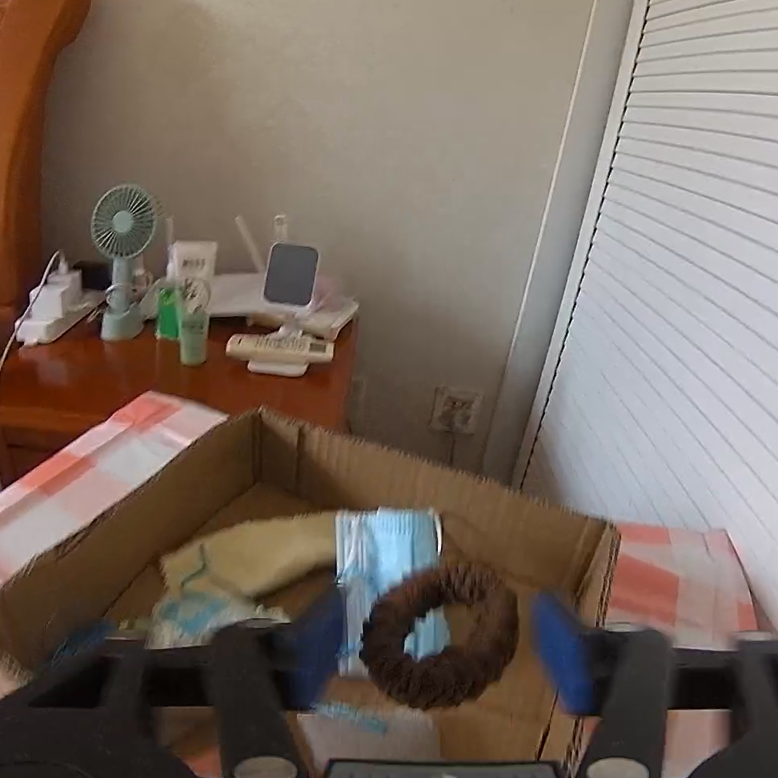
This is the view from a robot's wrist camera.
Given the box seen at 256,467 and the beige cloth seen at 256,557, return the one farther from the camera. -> the box
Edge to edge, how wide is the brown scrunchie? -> around 0.038 m
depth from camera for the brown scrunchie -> around 0.133 m
